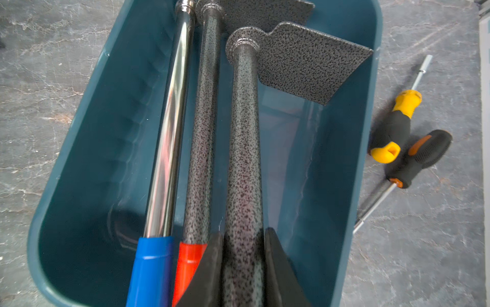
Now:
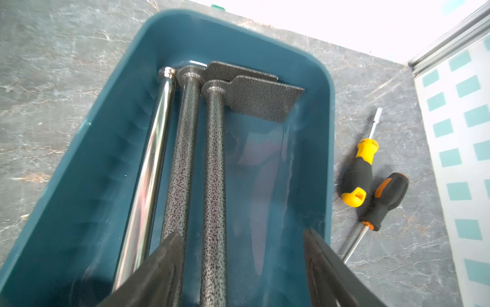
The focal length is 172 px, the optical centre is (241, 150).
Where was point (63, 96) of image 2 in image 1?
[79, 35]
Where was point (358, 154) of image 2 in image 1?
[396, 108]
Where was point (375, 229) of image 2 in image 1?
[404, 186]
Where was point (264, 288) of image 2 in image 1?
[283, 232]
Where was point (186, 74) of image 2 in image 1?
[206, 6]
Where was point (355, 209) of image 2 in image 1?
[384, 166]
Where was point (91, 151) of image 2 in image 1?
[113, 86]
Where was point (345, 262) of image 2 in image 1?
[366, 216]
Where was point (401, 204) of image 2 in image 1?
[436, 164]
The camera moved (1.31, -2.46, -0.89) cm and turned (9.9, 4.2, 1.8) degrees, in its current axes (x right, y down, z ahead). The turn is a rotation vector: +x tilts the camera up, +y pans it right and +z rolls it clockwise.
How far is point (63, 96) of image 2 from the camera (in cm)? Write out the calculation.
Match in image 1: (79, 35)
Lens distortion: small, but non-square pixels can throw off triangulation
Depth ≈ 23.6 cm
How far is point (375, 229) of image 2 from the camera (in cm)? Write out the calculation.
Match in image 1: (404, 186)
Lens distortion: small, but non-square pixels can throw off triangulation
Depth ≈ 24.0 cm
